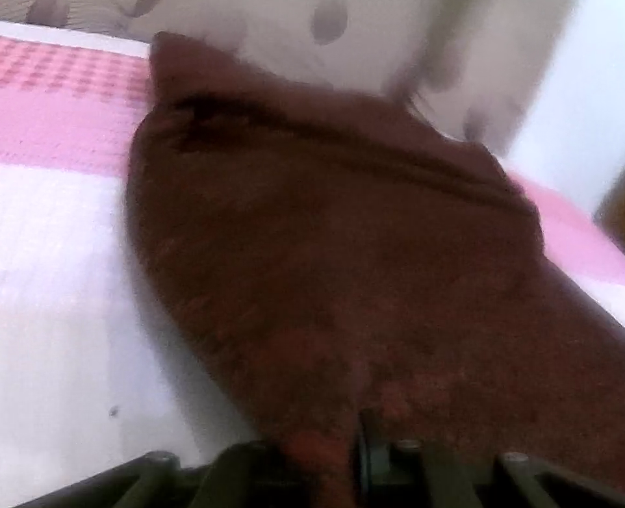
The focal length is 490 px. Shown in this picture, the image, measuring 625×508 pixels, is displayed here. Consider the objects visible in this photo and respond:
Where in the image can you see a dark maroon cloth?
(341,235)

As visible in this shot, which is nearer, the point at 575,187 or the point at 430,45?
the point at 430,45

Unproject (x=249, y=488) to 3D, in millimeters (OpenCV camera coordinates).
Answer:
(-12, 42, 77)

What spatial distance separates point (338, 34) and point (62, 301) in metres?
0.579

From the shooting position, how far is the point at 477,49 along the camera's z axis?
2.234ft

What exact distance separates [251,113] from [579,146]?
2.684ft

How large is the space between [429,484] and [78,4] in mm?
644

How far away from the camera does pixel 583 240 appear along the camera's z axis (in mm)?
582

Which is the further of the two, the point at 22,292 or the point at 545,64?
the point at 545,64

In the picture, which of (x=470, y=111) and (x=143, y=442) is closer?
(x=143, y=442)

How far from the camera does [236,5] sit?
1.872ft

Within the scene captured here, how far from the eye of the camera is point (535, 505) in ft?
0.207

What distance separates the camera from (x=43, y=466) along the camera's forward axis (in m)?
0.136

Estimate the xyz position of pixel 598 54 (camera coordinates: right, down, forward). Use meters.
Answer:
(0.552, -0.410, 0.754)

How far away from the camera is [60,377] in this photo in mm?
169

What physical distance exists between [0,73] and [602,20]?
94.9 cm

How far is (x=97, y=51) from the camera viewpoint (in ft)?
1.495

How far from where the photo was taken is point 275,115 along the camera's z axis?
14.63 inches
